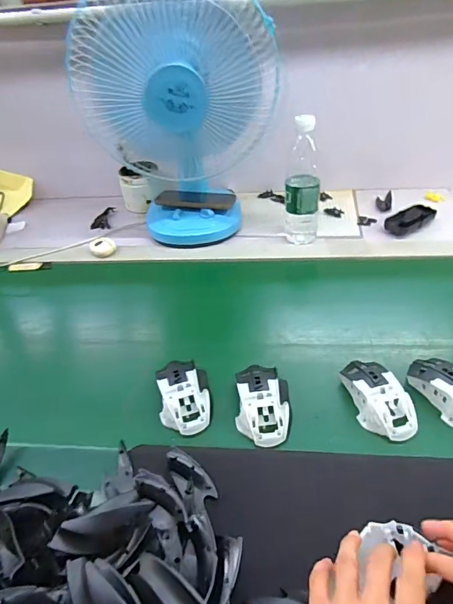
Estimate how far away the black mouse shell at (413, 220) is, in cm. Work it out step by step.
Opposite edges: (386, 231), (435, 209)
True span ≈ 10.7 cm
Span in pixels = √((435 − 386)² + (231 − 209)²) = 54 px
Focal length ≈ 410 px
Distance from the camera = focal length × true span / span in pixels = 410 × 10.7 / 54 = 81.2 cm
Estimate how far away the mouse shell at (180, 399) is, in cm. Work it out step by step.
Opposite edges: (183, 361), (183, 436)
True span ≈ 9.8 cm
Span in pixels = 436 − 361 = 75 px
Distance from the camera = focal length × true span / span in pixels = 410 × 9.8 / 75 = 53.6 cm
